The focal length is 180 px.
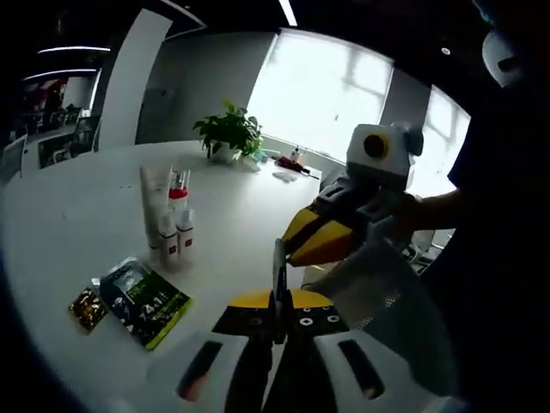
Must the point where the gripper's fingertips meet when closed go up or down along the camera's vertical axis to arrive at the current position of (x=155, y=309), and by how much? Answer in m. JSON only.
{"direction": "down", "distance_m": 0.102}

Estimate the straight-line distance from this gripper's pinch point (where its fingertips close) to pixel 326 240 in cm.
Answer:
4.6

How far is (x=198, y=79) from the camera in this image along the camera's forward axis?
2192 millimetres

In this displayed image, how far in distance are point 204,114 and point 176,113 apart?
607 millimetres

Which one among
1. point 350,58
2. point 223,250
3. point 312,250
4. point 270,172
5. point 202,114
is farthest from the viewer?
point 202,114

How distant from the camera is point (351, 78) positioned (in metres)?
1.84

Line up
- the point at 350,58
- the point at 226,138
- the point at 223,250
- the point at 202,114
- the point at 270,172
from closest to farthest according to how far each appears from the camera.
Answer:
the point at 223,250 → the point at 226,138 → the point at 270,172 → the point at 350,58 → the point at 202,114

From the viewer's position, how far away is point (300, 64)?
1948 mm

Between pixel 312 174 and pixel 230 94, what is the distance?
1826 millimetres

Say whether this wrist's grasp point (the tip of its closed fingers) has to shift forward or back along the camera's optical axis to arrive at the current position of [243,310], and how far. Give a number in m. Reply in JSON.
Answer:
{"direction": "back", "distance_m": 0.047}

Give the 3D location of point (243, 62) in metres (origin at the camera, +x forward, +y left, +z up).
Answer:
(2.035, 0.517, 2.146)

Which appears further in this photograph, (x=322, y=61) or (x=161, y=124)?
(x=161, y=124)

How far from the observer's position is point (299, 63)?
193.9 cm

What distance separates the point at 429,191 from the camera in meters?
2.04

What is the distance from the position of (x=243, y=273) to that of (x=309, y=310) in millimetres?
285

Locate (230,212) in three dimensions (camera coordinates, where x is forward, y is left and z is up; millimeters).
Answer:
(528, 142, -18)

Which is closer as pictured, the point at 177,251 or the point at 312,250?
the point at 312,250

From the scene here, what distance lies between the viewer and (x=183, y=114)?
2.42 meters

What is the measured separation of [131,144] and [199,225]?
2.94m

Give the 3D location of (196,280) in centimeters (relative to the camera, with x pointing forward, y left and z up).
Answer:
(27.8, 14.4, -13.0)

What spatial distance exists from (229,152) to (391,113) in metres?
2.21

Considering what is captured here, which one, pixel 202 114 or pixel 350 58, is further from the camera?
pixel 202 114

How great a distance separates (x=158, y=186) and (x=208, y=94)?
2.80 meters

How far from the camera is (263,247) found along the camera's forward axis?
0.43 metres

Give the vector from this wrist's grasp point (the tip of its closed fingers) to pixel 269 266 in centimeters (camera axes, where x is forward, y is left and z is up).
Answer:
(25.3, 1.7, -7.8)

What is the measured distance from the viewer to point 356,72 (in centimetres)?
178.8

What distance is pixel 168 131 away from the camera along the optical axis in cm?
254.2
